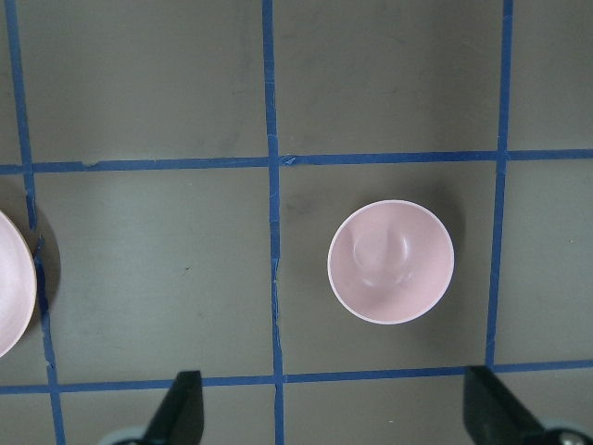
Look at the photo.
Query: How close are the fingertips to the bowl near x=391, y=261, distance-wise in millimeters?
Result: I'd put it at 305 mm.
